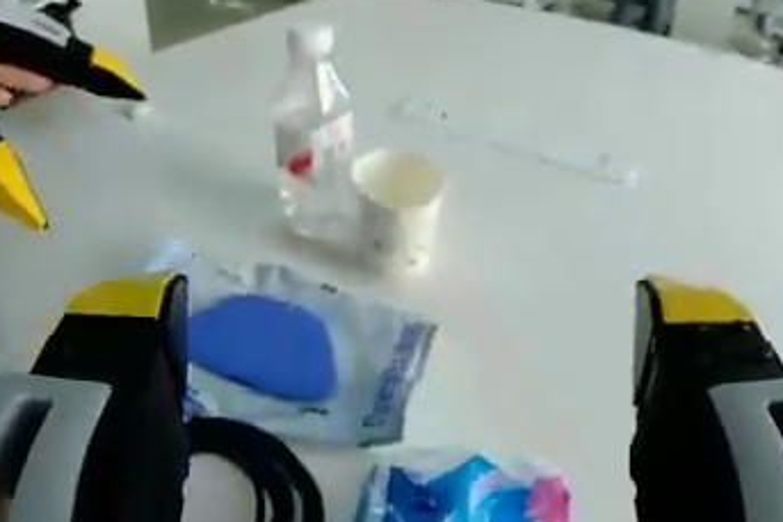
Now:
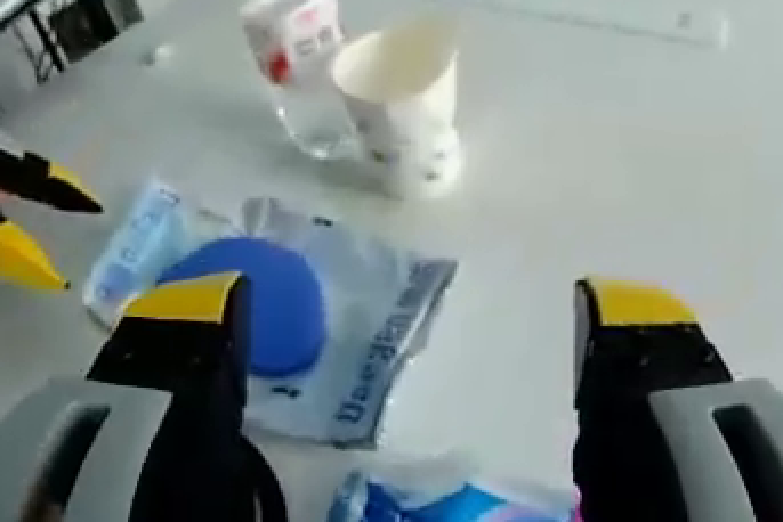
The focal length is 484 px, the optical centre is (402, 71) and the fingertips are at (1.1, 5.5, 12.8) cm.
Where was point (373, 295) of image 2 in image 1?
[375, 344]
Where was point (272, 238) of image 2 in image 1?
[282, 297]
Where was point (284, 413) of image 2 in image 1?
[316, 425]
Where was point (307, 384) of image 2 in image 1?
[331, 405]
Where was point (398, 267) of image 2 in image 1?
[393, 326]
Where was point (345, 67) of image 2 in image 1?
[361, 174]
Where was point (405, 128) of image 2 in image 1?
[406, 228]
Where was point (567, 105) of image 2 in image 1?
[510, 220]
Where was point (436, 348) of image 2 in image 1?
[428, 380]
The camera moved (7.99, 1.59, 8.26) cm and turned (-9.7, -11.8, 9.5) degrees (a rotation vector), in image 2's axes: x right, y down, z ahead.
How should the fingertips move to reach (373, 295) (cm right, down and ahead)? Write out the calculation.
Match in image 1: (375, 344)
Lens distortion: noticeable, but triangulation still works here
Corrected for the turn = (375, 344) rotated by (9.7, 11.8, -9.5) degrees = (510, 241)
Disparity in x = 510 - 373 = 137 px
Pixels from centre = 510 - 402 = 108 px
Depth = (focal length · move right - pixels from centre · move ahead) / disparity = (484 · 7.99 - 108 · 8.26) / 137 = (3867.16 - 892.08) / 137 = 2975.08 / 137 = 21.7 cm
Right of the camera ≈ -1.4 cm
Down from the camera ≈ 10.9 cm
From the fingertips = (right, down, depth) - fingertips = (-1.4, 10.9, 21.7) - (1.1, 5.5, 12.8) = (-2.5, 5.4, 8.9) cm
Between the fingers? no
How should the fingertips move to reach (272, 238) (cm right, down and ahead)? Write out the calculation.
Match in image 1: (282, 297)
Lens distortion: noticeable, but triangulation still works here
Corrected for the turn = (282, 297) rotated by (9.7, 11.8, -9.5) degrees = (417, 207)
Disparity in x = 417 - 272 = 145 px
Pixels from centre = 417 - 402 = 15 px
Depth = (focal length · move right - pixels from centre · move ahead) / disparity = (484 · 7.99 - 15 · 8.26) / 145 = (3867.16 - 123.9) / 145 = 3743.26 / 145 = 25.8 cm
Right of the camera ≈ -7.4 cm
Down from the camera ≈ 9.6 cm
From the fingertips = (right, down, depth) - fingertips = (-7.4, 9.6, 25.8) - (1.1, 5.5, 12.8) = (-8.5, 4.1, 13.0) cm
Between the fingers? no
